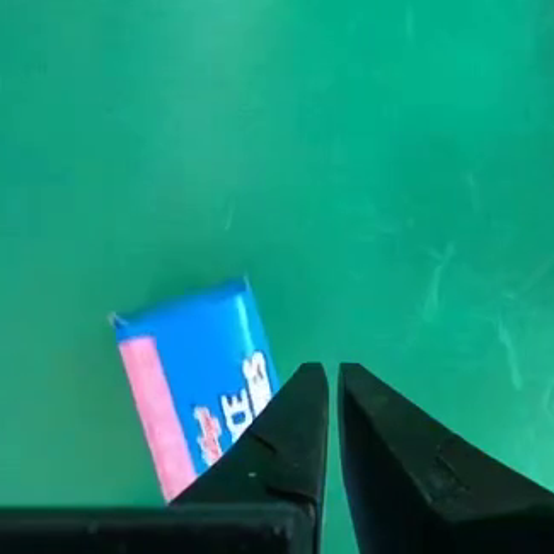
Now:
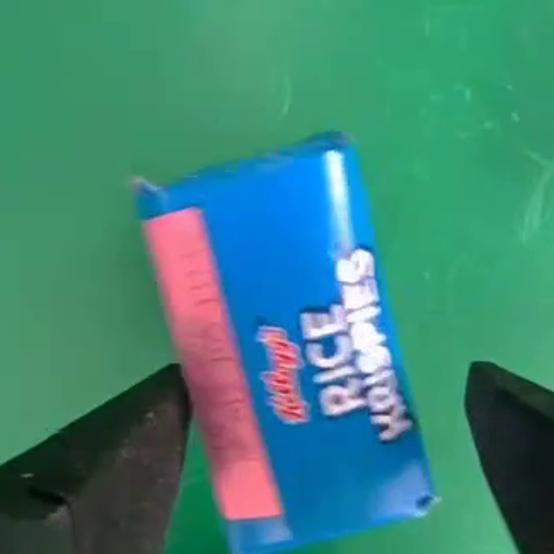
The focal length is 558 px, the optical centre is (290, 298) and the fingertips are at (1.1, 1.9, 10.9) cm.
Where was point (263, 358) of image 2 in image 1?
[198, 429]
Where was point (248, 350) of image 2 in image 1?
[187, 424]
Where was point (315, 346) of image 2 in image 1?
[231, 419]
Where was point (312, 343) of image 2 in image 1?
[229, 417]
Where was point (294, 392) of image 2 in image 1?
[218, 450]
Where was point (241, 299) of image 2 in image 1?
[180, 391]
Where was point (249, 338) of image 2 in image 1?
[188, 416]
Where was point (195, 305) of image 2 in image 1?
[151, 397]
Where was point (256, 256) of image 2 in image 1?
[190, 363]
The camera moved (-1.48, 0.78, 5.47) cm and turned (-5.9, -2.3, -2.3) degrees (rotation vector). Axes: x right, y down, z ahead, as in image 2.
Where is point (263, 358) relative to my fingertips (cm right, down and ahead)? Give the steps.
Match in image 1: (198, 429)
Lens distortion: small
With the camera's turn undone = (198, 429) rotated by (5.9, 2.3, 2.3) degrees = (218, 366)
Parallax in x = 218 - 263 = -45 px
Pixels from centre = 218 - 290 = -72 px
Depth = (focal length * move right - pixels from centre * move ahead) / parallax = (558 * (-1.48) - (-72) * 5.47) / (-45) = (-825.84 - (-393.84)) / (-45) = -432 / (-45) = 9.6 cm
Right of the camera = (x - centre x) * depth / focal length = (263 - 290) * 9.6 / 558 = -0.5 cm
Down from the camera = (y - centre y) * depth / focal length = (358 - 298) * 9.6 / 558 = 1.0 cm
From the fingertips = (right, down, depth) - fingertips = (-0.5, 1.0, 9.6) - (1.1, 1.9, 10.9) = (-1.6, -0.9, -1.3) cm
Between the fingers? maybe
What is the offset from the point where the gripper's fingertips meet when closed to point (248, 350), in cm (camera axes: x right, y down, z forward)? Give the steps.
Match in image 1: (187, 424)
Lens distortion: small
With the camera's turn undone = (187, 424) rotated by (5.9, 2.3, 2.3) degrees = (208, 360)
Parallax in x = 208 - 248 = -40 px
Pixels from centre = 208 - 290 = -82 px
Depth = (focal length * move right - pixels from centre * move ahead) / parallax = (558 * (-1.48) - (-82) * 5.47) / (-40) = (-825.84 - (-448.54)) / (-40) = -377.3 / (-40) = 9.4 cm
Right of the camera = (x - centre x) * depth / focal length = (248 - 290) * 9.4 / 558 = -0.7 cm
Down from the camera = (y - centre y) * depth / focal length = (350 - 298) * 9.4 / 558 = 0.9 cm
From the fingertips = (right, down, depth) - fingertips = (-0.7, 0.9, 9.4) - (1.1, 1.9, 10.9) = (-1.8, -1.0, -1.5) cm
Between the fingers? maybe
